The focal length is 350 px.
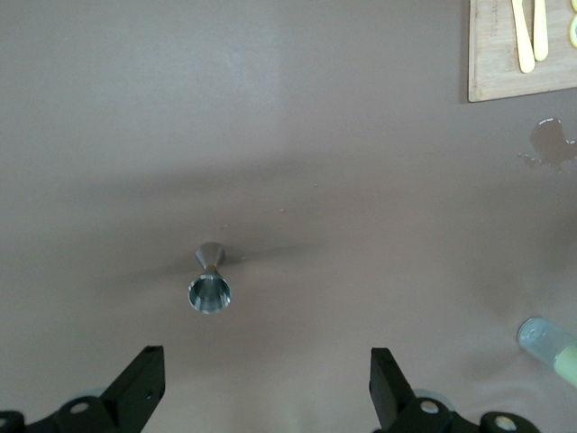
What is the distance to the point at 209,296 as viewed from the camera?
0.414 meters

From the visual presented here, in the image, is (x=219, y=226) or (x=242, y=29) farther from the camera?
(x=219, y=226)

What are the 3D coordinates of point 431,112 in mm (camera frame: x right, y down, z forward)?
(206, -159, 511)

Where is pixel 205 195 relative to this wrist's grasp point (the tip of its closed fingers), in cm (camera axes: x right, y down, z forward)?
(-10.8, -9.6, 31.2)

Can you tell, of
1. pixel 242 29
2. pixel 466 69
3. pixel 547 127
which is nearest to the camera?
pixel 242 29

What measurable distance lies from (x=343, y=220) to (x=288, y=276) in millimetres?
120

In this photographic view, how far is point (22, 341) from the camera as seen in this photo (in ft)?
1.577

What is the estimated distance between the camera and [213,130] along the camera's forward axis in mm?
454

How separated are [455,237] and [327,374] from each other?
325mm

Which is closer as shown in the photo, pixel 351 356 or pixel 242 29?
pixel 242 29

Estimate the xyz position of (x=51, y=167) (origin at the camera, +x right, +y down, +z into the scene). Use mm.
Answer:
(-295, -65, 425)

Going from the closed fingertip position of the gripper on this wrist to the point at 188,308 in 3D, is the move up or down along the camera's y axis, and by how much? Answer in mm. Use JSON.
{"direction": "down", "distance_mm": 69}

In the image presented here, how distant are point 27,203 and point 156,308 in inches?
8.46

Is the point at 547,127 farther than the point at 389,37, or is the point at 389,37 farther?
the point at 547,127

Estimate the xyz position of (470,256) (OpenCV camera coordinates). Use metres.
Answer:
(0.312, 0.063, 0.606)

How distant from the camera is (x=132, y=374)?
0.130m

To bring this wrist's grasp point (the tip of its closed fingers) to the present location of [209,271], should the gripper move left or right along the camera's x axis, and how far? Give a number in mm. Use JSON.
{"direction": "left", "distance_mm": 89}

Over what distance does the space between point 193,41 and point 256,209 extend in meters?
0.226

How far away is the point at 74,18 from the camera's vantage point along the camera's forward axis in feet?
1.268

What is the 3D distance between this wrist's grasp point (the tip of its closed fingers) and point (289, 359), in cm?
45.8

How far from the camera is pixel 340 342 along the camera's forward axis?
1.969 ft

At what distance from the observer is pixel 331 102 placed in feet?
1.561

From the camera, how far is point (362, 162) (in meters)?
0.512

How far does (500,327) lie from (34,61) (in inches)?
33.35

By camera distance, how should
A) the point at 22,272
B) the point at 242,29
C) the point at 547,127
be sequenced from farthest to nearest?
the point at 547,127 > the point at 22,272 > the point at 242,29

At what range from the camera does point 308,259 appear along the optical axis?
54.0 cm

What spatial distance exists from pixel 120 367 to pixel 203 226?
0.840ft
